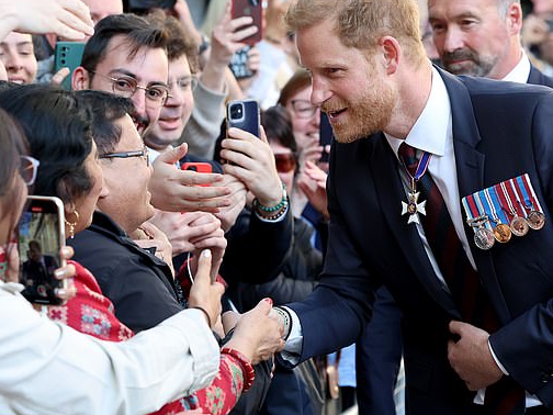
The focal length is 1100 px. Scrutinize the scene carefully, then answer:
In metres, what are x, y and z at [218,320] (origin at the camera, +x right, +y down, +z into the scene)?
(-0.16, 0.31, 3.06)

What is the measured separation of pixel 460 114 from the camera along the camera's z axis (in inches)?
124

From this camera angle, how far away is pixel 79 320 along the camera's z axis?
2260 millimetres

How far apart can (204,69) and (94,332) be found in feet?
9.40

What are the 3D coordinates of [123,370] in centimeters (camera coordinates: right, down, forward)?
(-29, 31, 209)

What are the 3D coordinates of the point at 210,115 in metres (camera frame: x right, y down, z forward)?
(-0.30, -0.41, 4.91)

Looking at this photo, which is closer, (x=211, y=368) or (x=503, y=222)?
(x=211, y=368)

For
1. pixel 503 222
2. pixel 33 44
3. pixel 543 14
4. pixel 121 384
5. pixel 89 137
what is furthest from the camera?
pixel 543 14

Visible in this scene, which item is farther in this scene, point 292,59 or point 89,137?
point 292,59

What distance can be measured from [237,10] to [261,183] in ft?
5.67

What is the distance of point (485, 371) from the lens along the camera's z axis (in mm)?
3102

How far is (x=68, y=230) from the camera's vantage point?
243 cm

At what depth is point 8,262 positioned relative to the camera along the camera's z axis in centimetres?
225

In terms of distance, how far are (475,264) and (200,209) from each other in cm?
82

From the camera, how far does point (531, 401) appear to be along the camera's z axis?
3.19 metres

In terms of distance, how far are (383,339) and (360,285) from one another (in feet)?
1.62

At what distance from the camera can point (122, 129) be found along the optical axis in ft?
9.29

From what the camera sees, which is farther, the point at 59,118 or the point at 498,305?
the point at 498,305

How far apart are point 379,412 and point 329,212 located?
77 cm

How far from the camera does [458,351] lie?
3176 millimetres

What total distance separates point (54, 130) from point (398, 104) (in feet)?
3.79

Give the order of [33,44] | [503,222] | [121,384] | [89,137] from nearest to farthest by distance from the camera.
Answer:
[121,384]
[89,137]
[503,222]
[33,44]

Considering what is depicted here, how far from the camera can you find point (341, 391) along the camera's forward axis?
16.7 feet
